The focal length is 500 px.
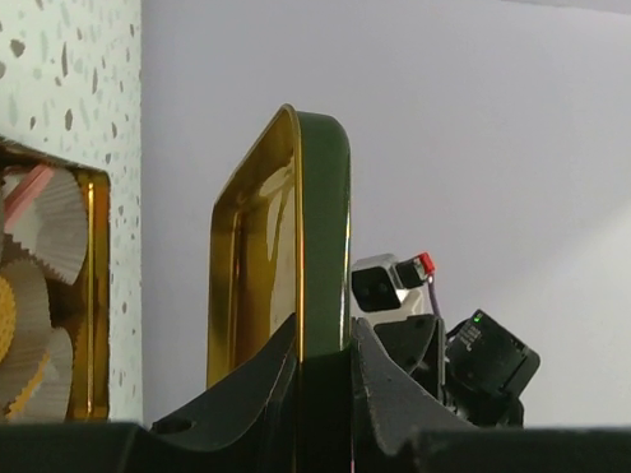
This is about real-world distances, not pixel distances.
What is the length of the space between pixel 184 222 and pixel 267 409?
2.179 ft

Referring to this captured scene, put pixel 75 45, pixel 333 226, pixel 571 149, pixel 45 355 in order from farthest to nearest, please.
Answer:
pixel 571 149 > pixel 75 45 > pixel 45 355 > pixel 333 226

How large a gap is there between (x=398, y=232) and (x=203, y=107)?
0.33m

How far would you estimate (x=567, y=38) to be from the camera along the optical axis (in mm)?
748

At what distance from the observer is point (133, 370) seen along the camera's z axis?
650 millimetres

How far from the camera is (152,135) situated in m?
0.70

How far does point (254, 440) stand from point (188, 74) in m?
0.70

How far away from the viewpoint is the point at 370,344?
0.11 meters

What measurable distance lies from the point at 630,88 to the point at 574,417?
55.1 cm

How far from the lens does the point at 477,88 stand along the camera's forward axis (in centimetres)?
74.3

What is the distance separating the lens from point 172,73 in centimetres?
70.1

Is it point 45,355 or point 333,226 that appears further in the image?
point 45,355

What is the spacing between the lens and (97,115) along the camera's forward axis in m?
0.49

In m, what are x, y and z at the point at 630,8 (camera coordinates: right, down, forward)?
(0.491, -0.357, 0.735)

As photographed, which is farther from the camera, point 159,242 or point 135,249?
point 159,242

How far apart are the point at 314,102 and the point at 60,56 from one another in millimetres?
384

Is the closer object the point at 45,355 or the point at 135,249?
the point at 45,355

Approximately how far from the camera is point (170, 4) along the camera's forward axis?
69.4 cm

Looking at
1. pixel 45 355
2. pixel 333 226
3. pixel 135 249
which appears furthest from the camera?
pixel 135 249

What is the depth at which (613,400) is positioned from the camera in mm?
798

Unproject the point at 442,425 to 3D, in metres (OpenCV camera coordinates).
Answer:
(0.019, 0.028, 0.072)

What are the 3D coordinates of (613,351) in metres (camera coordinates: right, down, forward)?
(0.502, 0.193, 0.791)

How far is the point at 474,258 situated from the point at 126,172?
50.8 cm
